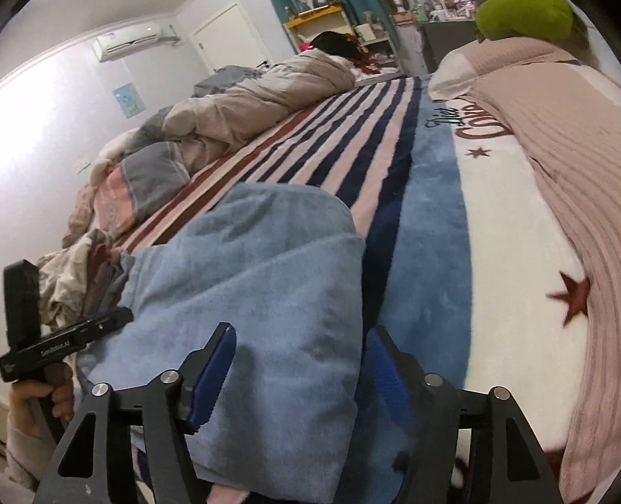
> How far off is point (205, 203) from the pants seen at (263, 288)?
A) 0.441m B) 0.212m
A)
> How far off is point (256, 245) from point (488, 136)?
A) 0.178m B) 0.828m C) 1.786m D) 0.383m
D)
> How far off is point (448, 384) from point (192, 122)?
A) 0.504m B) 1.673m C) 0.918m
C)
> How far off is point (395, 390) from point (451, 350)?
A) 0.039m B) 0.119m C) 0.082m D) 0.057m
C)
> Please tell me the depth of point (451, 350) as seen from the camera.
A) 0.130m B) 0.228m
A)
